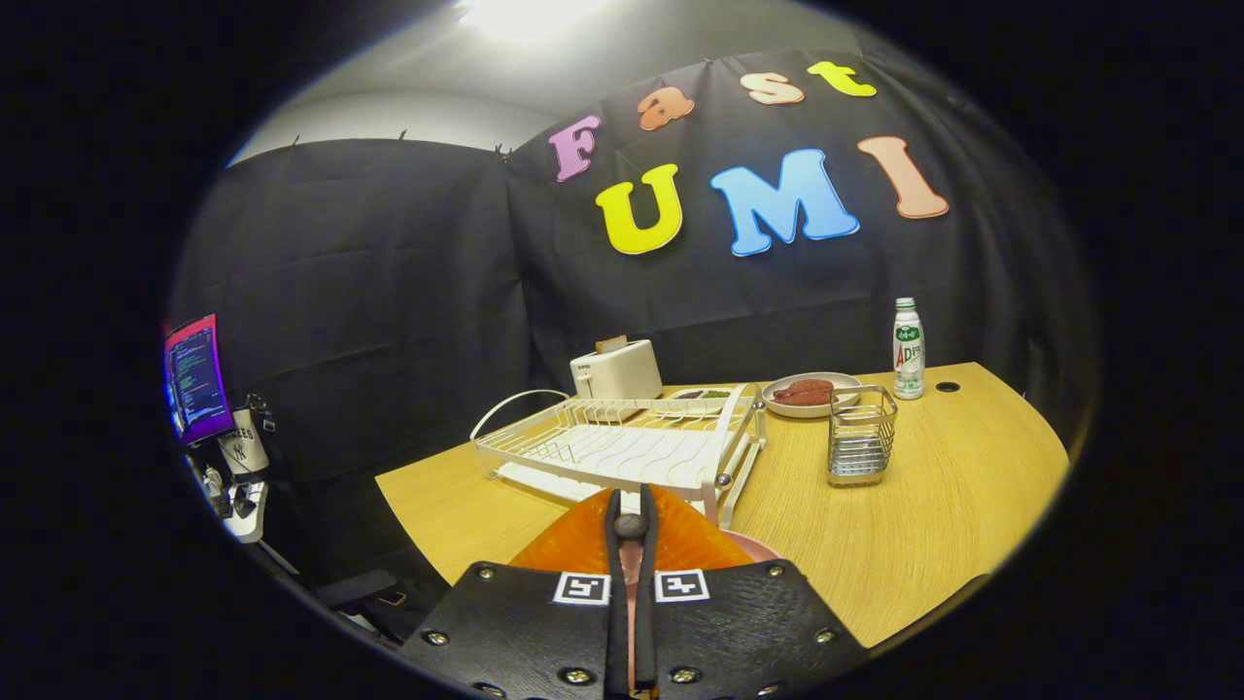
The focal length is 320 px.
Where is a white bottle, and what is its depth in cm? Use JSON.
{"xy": [905, 348], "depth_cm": 39.0}
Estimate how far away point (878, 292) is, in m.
0.567
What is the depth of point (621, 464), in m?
0.444
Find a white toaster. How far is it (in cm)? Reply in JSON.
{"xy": [615, 375], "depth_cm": 65.4}
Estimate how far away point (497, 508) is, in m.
0.355
